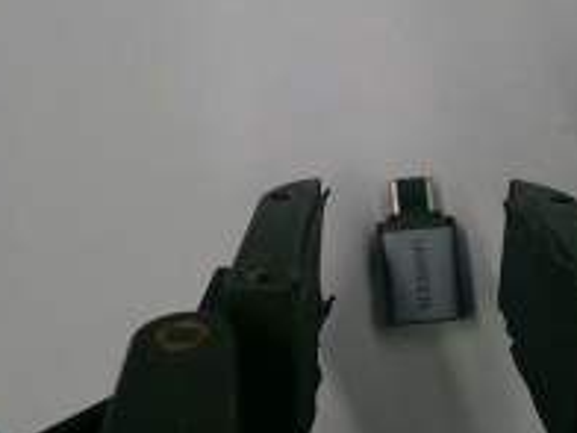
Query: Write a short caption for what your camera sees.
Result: Small adapter between open gripper fingers
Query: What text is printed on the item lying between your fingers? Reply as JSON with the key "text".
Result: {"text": "UGREEN"}
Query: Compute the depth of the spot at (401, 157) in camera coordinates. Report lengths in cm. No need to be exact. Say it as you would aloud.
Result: twelve centimetres
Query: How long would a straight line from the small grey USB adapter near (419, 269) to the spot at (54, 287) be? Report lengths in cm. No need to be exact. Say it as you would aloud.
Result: seven centimetres
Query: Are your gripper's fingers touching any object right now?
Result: No, they're open.
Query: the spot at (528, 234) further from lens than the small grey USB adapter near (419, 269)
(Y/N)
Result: N
